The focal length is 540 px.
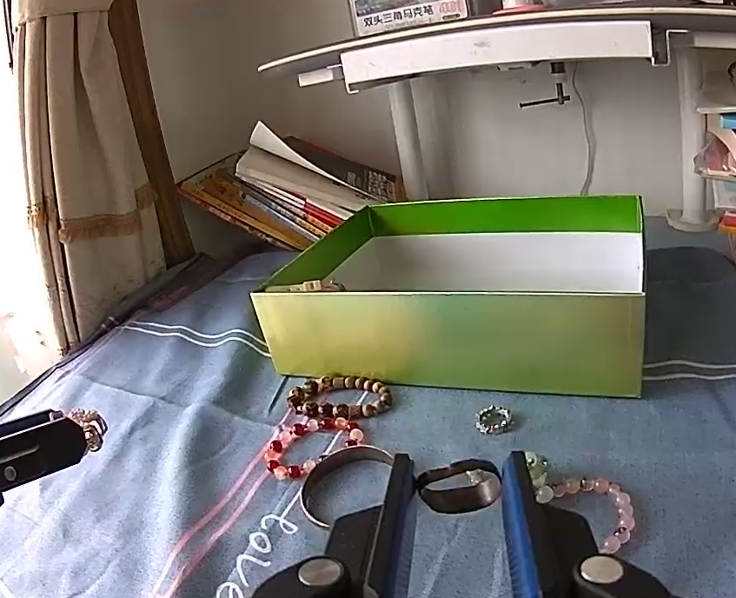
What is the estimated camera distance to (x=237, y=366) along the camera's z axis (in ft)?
1.45

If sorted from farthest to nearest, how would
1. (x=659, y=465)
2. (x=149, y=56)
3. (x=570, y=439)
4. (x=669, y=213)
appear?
(x=149, y=56)
(x=669, y=213)
(x=570, y=439)
(x=659, y=465)

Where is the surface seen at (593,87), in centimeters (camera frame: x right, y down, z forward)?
(26.9, -26.9, 58.6)

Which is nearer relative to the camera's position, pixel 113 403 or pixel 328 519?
pixel 328 519

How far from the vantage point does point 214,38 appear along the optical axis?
748mm

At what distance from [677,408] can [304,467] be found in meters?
0.23

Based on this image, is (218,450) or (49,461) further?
(218,450)

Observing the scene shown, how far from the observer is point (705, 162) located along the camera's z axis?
16.42 inches

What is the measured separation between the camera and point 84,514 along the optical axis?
12.36 inches

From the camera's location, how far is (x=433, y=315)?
0.33 metres

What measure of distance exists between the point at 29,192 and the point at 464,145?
555 millimetres

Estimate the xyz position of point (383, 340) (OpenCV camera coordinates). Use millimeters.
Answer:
(10, 28, 361)

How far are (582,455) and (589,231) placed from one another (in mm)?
258

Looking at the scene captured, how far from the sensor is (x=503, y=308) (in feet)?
1.02

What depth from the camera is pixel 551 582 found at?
0.07 meters

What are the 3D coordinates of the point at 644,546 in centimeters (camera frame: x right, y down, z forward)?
(12.4, 11.5, 20.4)

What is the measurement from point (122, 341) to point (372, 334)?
0.36m

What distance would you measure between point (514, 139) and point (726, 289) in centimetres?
36.6

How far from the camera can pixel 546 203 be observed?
47.0 centimetres

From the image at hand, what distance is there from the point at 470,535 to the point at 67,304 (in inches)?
21.21

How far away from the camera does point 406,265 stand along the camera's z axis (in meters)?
0.54

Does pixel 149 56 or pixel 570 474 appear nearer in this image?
pixel 570 474

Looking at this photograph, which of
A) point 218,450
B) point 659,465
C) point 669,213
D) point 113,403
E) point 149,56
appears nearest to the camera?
point 659,465
